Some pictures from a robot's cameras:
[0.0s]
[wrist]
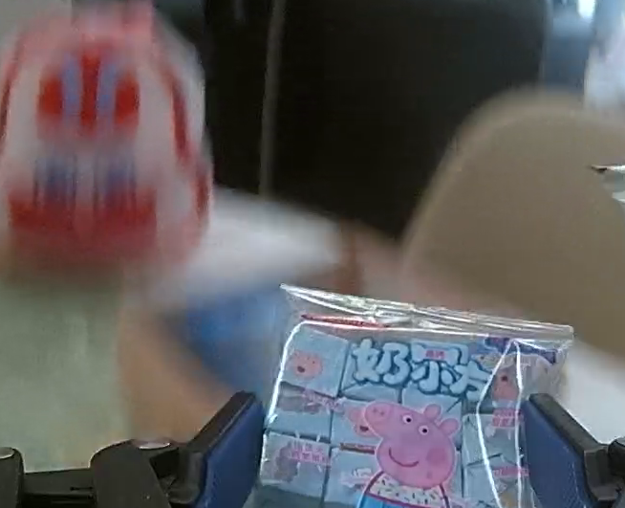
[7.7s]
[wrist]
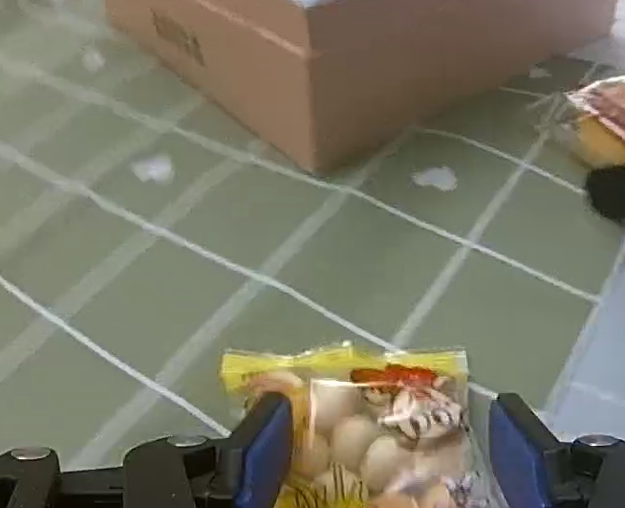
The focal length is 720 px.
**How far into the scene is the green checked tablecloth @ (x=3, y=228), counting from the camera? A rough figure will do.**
26 centimeters

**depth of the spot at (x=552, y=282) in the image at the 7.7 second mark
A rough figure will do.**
22 centimeters

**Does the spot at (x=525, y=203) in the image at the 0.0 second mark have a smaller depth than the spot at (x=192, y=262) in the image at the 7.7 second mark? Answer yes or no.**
No

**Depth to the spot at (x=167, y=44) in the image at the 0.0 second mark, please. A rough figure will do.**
55 centimeters

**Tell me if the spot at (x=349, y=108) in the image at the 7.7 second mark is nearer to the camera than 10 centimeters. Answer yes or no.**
No

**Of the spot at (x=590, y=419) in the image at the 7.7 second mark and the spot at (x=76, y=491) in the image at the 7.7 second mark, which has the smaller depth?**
The spot at (x=76, y=491) in the image at the 7.7 second mark

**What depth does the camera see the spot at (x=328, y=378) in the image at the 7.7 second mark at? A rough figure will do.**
15 centimeters

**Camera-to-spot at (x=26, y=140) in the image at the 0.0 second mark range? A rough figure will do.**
52 centimeters

